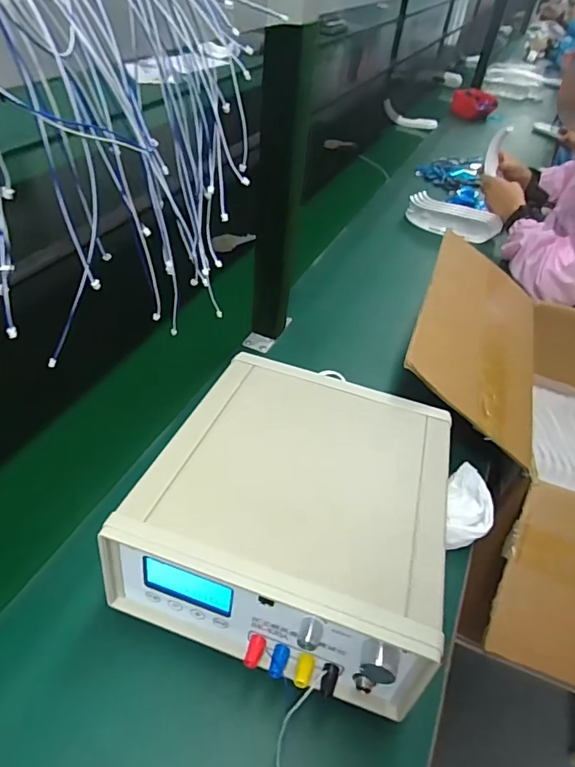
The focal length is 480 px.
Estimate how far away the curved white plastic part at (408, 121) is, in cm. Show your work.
Edges: (383, 103), (436, 128)
Actual span ≈ 20.0 cm
Span in pixels = √((436 − 383)² + (128 − 103)²) = 59 px
Depth = focal length × actual span ÷ span in pixels = 480 × 20.0 ÷ 59 = 162.7 cm
